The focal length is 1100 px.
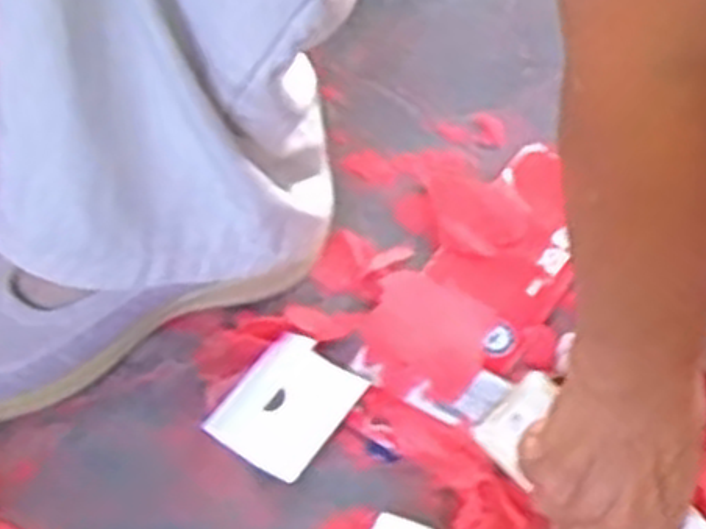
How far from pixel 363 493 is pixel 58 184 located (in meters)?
0.220

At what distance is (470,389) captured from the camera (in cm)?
59.9

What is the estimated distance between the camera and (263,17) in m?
0.406

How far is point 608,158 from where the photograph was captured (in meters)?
0.325

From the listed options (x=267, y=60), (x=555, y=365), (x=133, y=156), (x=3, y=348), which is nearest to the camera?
(x=267, y=60)

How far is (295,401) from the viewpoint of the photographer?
0.582 metres

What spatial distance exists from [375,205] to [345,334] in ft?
0.314

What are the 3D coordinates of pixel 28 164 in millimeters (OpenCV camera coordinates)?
(-141, -43, 477)

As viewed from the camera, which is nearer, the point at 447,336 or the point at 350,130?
the point at 447,336

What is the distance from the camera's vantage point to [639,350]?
1.419ft

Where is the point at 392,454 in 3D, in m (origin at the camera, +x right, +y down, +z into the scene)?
(0.021, 0.101, 0.582)

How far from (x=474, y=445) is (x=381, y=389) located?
0.057 metres

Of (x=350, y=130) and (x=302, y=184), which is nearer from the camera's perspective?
(x=302, y=184)

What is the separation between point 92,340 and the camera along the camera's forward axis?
1.864 ft

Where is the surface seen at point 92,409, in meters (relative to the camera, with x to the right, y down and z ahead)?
(-0.137, 0.077, 0.582)

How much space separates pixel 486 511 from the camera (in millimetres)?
558

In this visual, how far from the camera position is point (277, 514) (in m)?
0.557

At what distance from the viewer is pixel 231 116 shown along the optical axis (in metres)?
0.486

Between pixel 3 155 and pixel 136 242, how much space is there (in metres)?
0.077

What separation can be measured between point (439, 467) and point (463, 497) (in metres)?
0.024

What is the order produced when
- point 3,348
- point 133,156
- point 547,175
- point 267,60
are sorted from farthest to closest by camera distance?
point 547,175 → point 3,348 → point 133,156 → point 267,60

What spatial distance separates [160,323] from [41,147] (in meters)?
0.153

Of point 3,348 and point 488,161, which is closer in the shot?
point 3,348
